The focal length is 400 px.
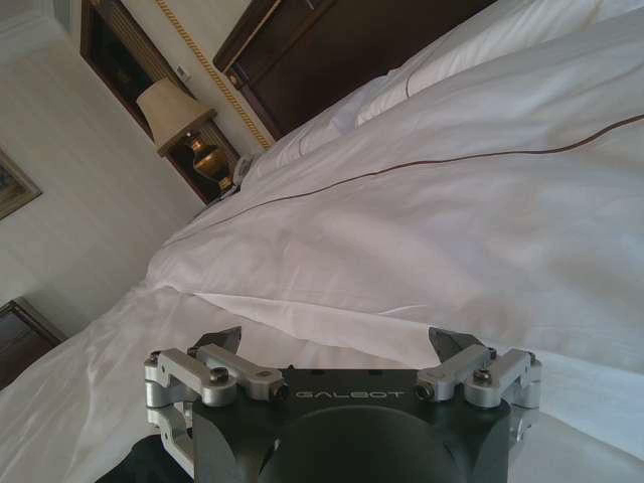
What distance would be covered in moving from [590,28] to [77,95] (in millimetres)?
3684

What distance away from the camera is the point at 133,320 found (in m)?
0.848

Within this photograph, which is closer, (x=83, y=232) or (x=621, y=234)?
(x=621, y=234)

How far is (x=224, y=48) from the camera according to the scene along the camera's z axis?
185.9cm

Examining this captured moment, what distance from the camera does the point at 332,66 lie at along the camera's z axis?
1.545 m

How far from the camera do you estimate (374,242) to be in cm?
32.3

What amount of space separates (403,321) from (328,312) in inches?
2.94

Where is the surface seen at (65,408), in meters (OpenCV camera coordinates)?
(-0.428, 0.278, 0.663)

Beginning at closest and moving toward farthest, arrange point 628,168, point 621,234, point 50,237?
point 621,234 < point 628,168 < point 50,237

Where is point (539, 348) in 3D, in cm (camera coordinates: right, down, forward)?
(10.2, 4.8, 18.0)

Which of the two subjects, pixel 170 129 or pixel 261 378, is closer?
pixel 261 378

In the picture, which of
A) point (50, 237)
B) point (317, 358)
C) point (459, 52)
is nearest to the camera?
point (317, 358)

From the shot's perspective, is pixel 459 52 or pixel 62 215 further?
pixel 62 215

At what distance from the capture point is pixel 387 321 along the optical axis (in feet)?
0.846

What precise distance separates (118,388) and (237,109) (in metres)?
1.936

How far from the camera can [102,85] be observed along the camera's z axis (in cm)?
327.3

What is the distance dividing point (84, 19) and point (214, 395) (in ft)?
11.316

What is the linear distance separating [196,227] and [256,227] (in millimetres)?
591

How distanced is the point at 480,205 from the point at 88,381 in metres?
0.750

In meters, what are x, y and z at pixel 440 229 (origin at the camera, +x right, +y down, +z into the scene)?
(0.087, -0.010, 0.281)

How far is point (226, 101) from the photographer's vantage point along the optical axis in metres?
2.260

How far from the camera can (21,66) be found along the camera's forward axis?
117.67 inches

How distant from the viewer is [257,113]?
201.7 centimetres
